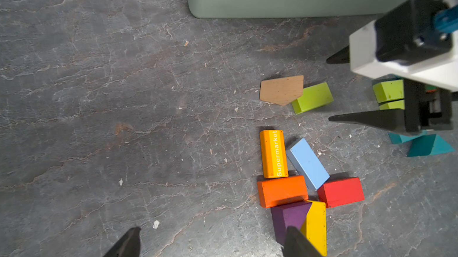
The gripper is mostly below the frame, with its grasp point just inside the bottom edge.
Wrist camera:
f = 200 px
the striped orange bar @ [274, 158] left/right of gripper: Right.
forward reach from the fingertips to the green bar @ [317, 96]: 8.4 inches.
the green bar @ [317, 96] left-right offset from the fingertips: 6.1 inches to the right.
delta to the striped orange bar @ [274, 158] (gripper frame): 3.2 inches to the right, 2.2 inches down and 5.8 inches forward.
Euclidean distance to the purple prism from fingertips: 6.5 inches.
